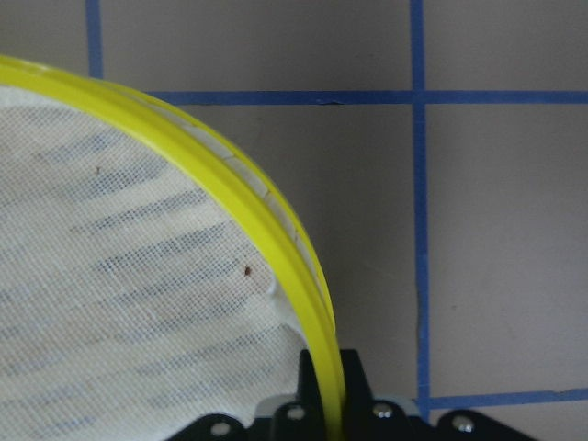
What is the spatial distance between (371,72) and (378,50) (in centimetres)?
1.7

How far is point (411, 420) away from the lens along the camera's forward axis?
0.113 meters

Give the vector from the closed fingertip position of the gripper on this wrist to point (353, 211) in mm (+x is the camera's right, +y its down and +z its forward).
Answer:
(30, -65, 163)

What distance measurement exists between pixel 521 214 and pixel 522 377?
129 mm

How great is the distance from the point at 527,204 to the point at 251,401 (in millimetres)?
271

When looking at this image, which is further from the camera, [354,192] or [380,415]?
[354,192]

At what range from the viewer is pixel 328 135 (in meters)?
0.318

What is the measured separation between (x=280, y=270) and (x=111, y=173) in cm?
7.8

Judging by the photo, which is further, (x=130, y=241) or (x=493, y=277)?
(x=493, y=277)

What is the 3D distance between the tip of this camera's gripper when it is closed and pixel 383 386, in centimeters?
19.3

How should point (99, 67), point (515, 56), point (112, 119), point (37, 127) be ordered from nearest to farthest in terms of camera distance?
point (112, 119), point (37, 127), point (99, 67), point (515, 56)

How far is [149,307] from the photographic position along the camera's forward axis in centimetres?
15.6

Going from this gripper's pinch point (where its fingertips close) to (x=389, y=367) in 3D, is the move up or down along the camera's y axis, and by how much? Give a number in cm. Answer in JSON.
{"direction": "down", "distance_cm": 5.6}

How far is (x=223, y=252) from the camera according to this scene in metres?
0.154

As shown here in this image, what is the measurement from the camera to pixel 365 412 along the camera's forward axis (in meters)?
0.113

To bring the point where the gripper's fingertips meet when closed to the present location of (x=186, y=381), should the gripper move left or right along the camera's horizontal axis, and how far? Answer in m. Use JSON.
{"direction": "left", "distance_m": 0.053}

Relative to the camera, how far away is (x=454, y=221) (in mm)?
327

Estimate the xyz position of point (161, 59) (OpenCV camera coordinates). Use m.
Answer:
(-0.100, -0.115, 0.307)

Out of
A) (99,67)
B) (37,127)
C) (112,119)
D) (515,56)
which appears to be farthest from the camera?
(515,56)

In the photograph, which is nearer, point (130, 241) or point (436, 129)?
point (130, 241)

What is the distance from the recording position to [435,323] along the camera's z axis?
0.329 metres

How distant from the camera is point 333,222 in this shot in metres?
0.322

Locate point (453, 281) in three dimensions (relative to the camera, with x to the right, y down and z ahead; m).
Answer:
(0.119, 0.050, 0.329)

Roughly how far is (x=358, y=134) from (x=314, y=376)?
0.720 feet

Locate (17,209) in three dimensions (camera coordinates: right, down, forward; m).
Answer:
(-0.101, -0.003, 0.151)

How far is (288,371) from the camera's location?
0.517 ft
